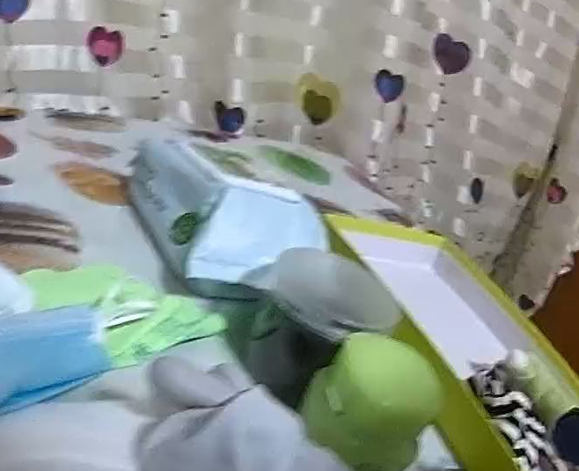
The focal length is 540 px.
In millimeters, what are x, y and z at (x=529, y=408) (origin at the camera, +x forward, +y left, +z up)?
(286, -145, -88)

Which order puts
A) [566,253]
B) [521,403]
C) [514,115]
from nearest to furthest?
[521,403] → [514,115] → [566,253]

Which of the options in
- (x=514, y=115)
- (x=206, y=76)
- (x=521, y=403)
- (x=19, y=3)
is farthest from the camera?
(x=514, y=115)

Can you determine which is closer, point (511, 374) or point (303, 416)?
point (303, 416)

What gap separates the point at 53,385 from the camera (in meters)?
0.191

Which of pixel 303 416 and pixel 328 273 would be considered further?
pixel 328 273

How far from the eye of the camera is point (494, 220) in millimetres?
1017

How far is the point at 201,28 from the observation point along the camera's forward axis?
659 millimetres

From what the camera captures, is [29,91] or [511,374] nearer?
[511,374]

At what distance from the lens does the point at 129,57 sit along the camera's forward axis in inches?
24.67

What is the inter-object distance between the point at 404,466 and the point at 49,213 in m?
0.283

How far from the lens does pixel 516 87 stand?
87.6 cm

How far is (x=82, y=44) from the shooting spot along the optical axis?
1.896 ft

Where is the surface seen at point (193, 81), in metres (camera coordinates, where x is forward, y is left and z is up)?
(0.690, 0.114, 0.205)

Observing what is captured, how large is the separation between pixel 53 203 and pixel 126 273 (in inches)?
3.97

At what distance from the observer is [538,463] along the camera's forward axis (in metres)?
0.306

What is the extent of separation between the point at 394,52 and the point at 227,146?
0.944 feet

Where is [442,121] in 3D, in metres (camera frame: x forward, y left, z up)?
(0.876, -0.260, 0.198)

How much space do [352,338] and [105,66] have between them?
0.503 meters

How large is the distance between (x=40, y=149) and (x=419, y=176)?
2.101 ft

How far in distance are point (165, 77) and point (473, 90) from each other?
0.494 m

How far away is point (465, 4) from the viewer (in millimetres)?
778

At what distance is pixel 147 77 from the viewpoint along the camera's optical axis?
0.662 metres
